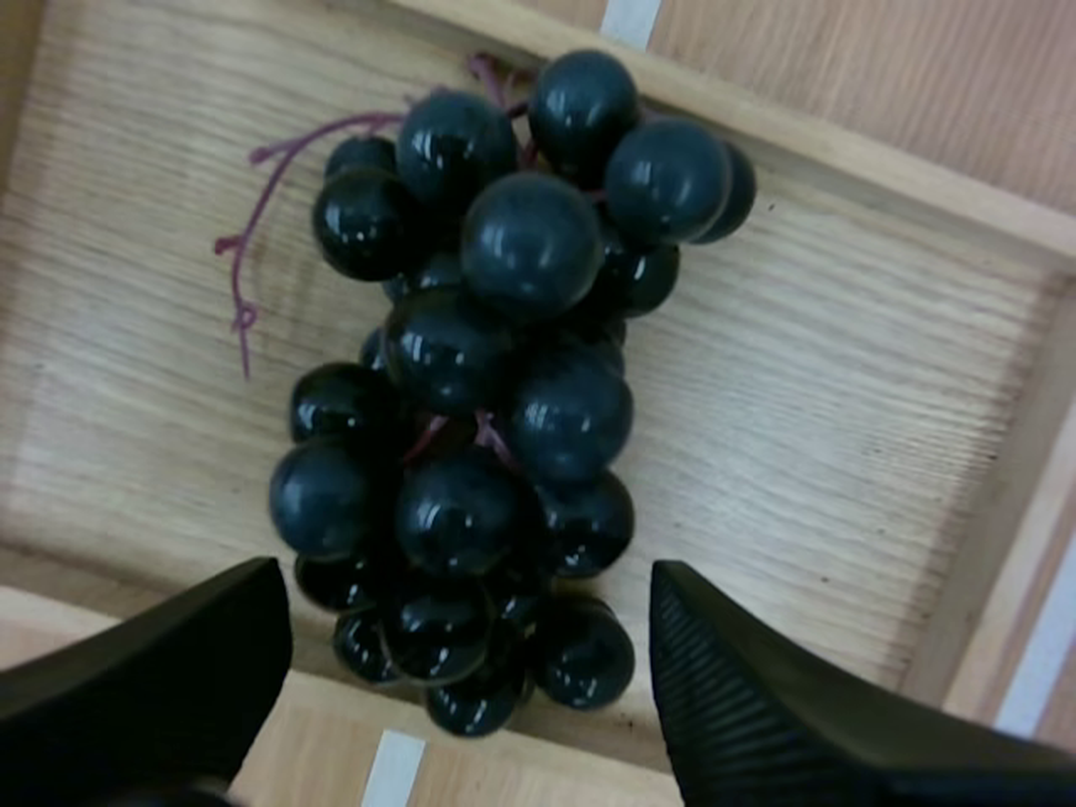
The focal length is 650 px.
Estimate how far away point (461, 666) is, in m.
0.113
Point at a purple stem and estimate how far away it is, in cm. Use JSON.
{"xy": [271, 185], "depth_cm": 14.5}
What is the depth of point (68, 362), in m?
0.153
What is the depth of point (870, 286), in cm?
15.7
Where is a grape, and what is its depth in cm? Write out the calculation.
Position in the image: (488, 387)
Edges: (391, 310), (498, 387)
Apparent span = √((498 − 391)² + (387 − 310)²) = 132 px
True span ≈ 2.1 cm
Distance = focal length × true span ÷ apparent span = 650 × 2.1 ÷ 132 = 10.3 cm
